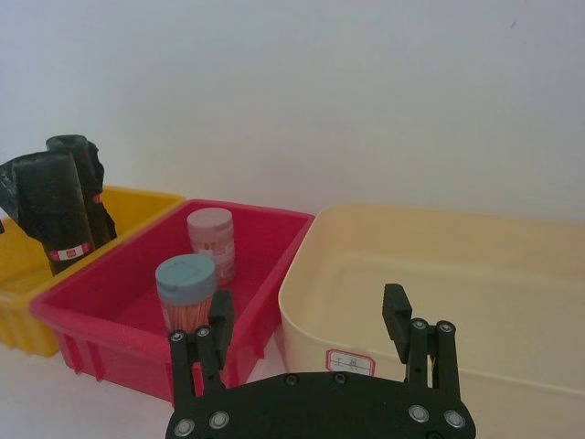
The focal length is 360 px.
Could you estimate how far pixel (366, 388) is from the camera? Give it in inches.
Approx. 4.3 in
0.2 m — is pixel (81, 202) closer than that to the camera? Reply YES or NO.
NO
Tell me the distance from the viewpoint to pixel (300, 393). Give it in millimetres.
Approx. 109 mm
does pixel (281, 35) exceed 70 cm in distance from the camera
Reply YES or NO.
NO
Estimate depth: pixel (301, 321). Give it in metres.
Approx. 0.362 m
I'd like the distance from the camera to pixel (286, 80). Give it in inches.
Approx. 18.2 in
